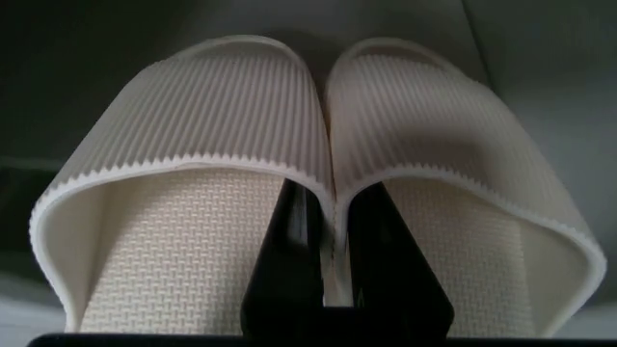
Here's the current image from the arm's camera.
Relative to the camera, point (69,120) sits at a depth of 9 inches.
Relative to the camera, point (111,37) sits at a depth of 11 inches.
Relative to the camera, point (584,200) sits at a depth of 10 inches.
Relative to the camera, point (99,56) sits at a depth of 11 inches.
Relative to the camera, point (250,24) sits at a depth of 12 inches.
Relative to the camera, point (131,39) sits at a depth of 11 inches.
